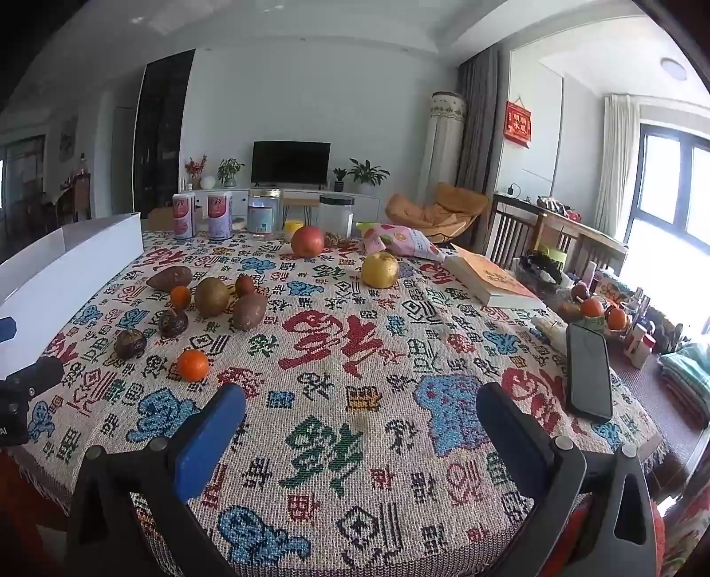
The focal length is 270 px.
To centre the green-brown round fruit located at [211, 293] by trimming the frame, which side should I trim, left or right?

Right.

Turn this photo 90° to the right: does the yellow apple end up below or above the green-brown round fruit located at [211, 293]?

Below.

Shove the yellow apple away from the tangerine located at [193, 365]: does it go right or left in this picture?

Right.

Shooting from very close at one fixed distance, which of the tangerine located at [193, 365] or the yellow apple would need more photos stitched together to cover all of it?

The yellow apple.

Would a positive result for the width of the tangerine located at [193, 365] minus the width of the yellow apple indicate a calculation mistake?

Yes.

